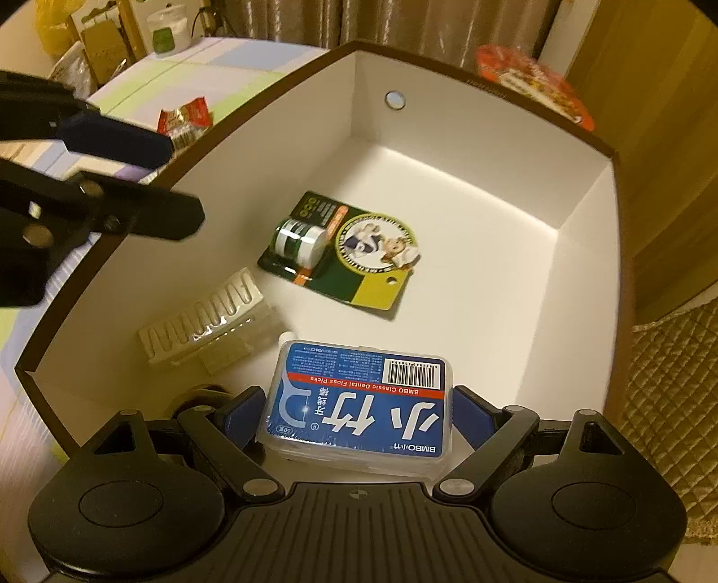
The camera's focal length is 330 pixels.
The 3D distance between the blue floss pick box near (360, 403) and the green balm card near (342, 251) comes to 16 cm.
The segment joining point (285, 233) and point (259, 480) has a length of 20 cm.
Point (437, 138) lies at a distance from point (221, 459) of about 31 cm.
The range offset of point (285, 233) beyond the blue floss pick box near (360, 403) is 10 cm.
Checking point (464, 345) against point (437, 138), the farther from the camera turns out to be point (437, 138).
